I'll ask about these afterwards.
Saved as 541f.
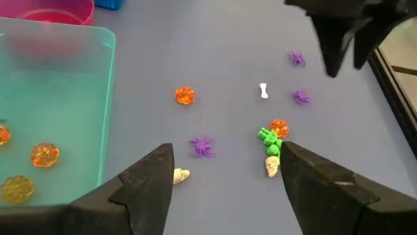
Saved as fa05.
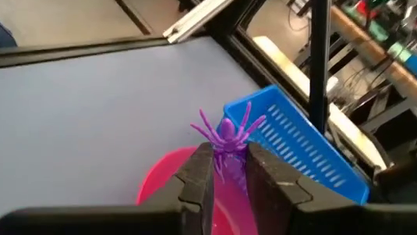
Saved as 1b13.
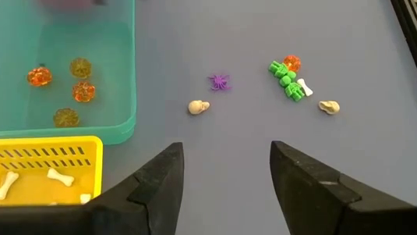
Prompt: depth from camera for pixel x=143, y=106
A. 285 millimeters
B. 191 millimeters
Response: A

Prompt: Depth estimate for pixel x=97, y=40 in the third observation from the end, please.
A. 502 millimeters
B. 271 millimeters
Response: B

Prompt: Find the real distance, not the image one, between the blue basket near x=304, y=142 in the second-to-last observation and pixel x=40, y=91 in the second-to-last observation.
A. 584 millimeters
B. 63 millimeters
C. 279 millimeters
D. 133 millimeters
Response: C

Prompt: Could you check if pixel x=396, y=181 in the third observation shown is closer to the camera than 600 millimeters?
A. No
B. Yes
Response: B

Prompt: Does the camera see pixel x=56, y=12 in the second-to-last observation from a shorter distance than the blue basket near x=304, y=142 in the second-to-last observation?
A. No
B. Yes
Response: A

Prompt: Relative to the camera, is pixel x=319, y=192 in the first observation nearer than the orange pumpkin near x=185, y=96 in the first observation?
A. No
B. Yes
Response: B

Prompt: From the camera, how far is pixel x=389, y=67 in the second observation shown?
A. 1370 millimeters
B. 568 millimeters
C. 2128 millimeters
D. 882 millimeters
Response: A

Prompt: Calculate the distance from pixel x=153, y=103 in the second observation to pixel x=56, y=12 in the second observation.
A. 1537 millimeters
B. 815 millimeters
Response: A

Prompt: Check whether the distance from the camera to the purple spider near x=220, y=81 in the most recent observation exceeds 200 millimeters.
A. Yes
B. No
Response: A

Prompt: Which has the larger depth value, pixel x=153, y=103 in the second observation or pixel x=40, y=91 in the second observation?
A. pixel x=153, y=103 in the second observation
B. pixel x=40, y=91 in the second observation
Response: A

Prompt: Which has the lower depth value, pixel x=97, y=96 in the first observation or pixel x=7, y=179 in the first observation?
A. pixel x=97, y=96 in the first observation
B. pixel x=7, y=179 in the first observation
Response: B

